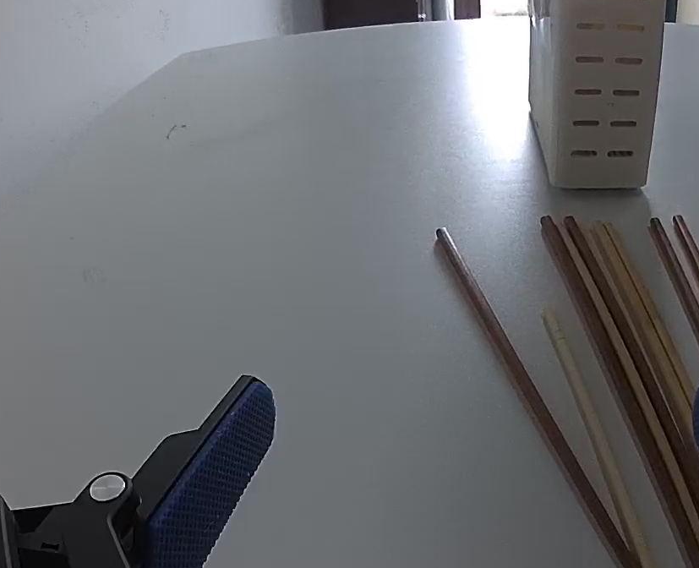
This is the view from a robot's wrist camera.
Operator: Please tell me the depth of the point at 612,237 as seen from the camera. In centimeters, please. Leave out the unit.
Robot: 29.3
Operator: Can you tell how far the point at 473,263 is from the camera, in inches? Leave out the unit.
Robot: 12.0
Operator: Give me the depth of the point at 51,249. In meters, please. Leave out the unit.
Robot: 0.409
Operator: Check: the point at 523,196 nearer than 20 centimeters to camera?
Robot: no
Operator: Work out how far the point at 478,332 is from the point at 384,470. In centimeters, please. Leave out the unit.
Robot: 9.1
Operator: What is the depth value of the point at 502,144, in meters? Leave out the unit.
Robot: 0.429
